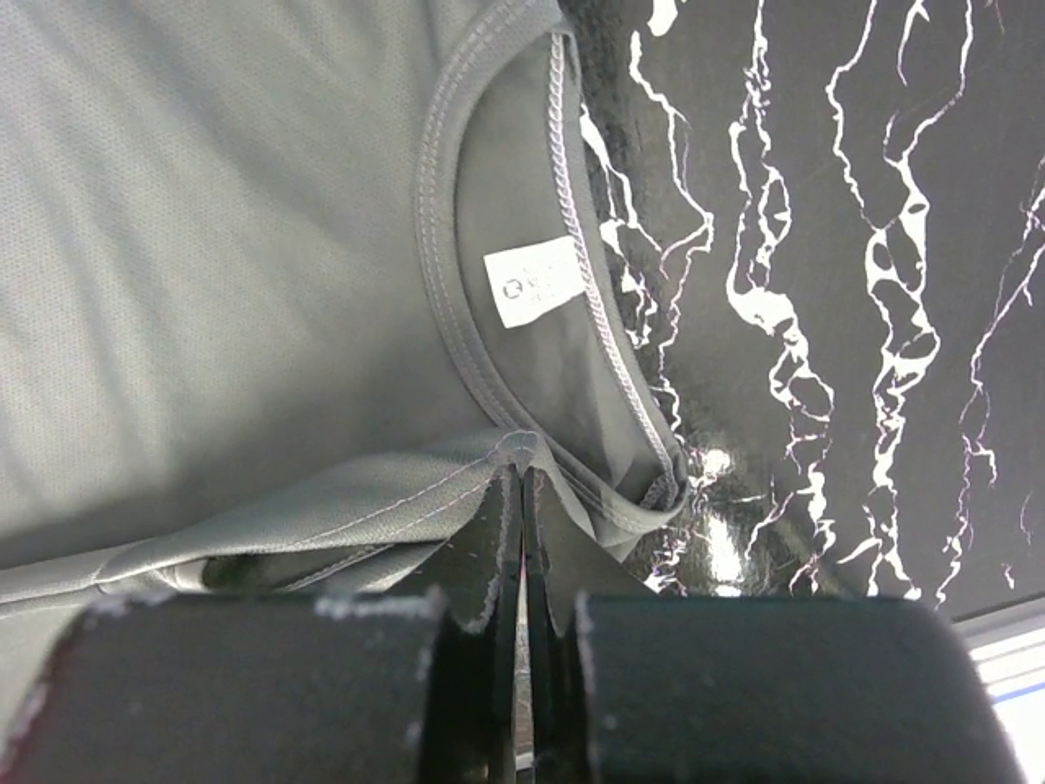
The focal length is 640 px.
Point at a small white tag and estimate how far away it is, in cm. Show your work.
Pixel: (534, 278)
Edge pixels: (494, 292), (578, 271)
Size in the image = √((578 - 494)² + (292 - 271)²) = 87 px
Real size ≈ 3.0 cm
Distance from the camera = focal length × real size / size in the image = 640 × 3.0 / 87 = 22.1 cm
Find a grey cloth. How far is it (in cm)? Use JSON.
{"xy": [263, 363], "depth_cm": 21.7}
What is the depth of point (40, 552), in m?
0.239
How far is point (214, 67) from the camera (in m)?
0.173
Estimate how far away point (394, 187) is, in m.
0.196
